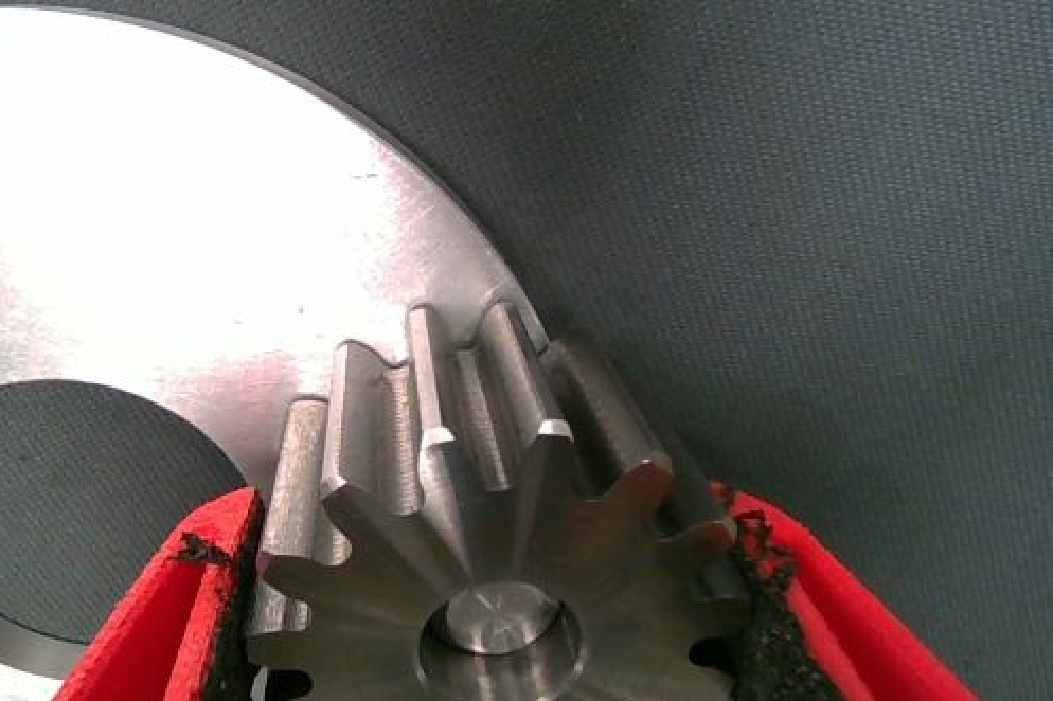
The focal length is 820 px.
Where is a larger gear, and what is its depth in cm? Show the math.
Pixel: (492, 577)
Edge pixels: (261, 564), (725, 554)
Size in pixels = √((725 − 261)² + (564 − 554)²) = 464 px
Real size ≈ 4.2 cm
Depth = focal length × real size ÷ size in pixels = 820 × 4.2 ÷ 464 = 7.4 cm
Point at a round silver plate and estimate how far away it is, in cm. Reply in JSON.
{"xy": [115, 202], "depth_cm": 9.3}
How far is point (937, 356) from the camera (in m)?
0.117
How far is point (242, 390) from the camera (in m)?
0.103
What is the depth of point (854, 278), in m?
0.111
